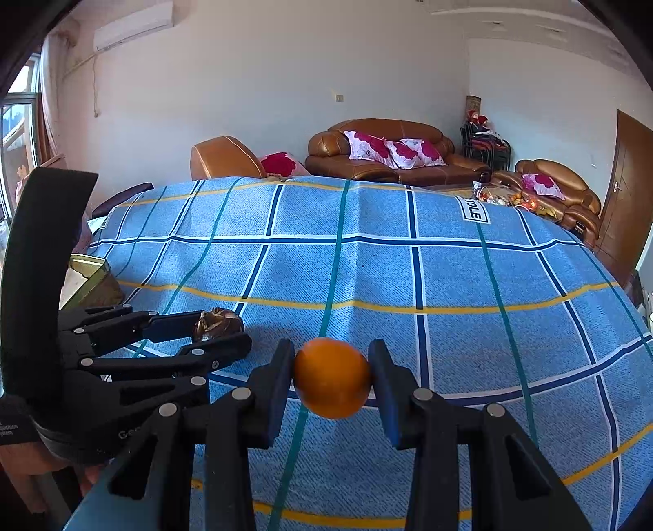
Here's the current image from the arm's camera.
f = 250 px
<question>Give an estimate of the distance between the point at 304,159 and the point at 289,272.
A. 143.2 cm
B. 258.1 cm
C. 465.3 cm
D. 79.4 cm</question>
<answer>B</answer>
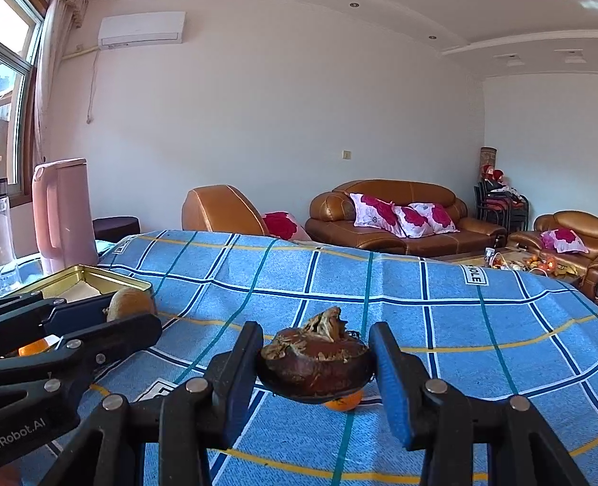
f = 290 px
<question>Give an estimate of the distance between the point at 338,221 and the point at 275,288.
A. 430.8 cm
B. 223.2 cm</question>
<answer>B</answer>
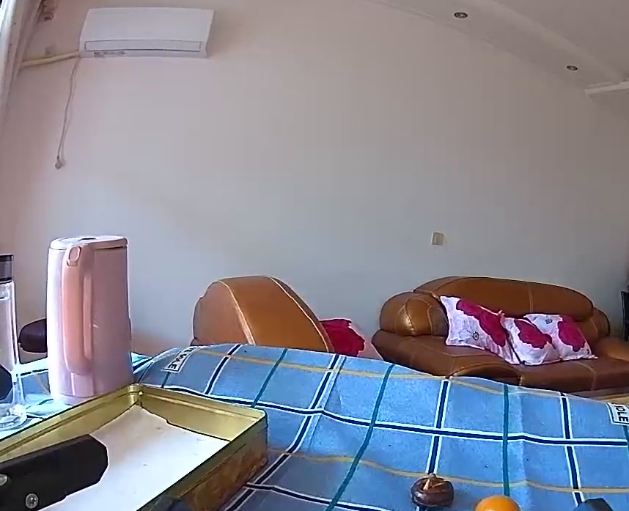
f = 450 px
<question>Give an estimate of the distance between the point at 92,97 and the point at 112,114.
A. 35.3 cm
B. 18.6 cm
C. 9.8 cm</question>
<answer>B</answer>
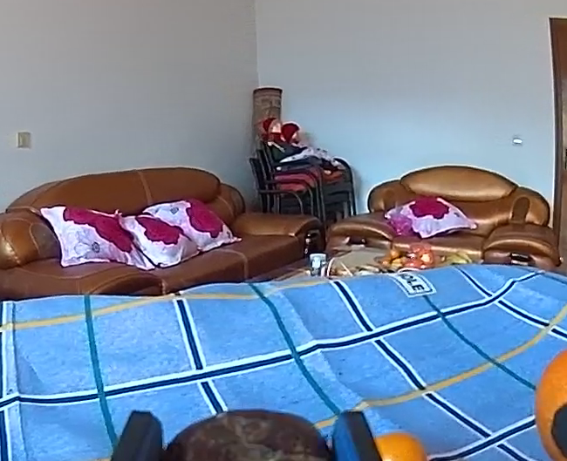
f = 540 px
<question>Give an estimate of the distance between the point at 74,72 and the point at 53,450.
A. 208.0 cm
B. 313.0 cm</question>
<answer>B</answer>
